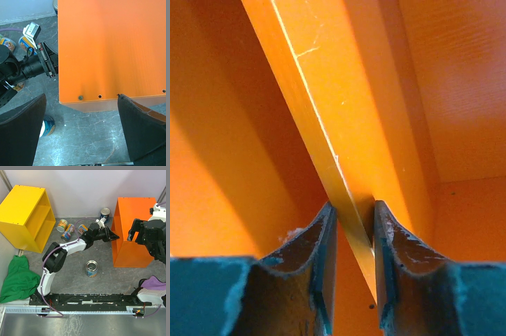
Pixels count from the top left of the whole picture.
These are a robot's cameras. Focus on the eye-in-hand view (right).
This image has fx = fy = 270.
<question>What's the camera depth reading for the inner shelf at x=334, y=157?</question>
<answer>11.7 cm</answer>
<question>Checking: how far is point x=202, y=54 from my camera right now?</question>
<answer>25.4 cm</answer>
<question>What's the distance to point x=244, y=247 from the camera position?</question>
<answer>28.2 cm</answer>
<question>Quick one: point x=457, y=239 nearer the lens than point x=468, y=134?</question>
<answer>yep</answer>
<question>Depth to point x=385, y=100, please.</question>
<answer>19.6 cm</answer>
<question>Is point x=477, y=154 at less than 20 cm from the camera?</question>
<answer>nope</answer>
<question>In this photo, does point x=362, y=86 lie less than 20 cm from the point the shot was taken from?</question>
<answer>yep</answer>
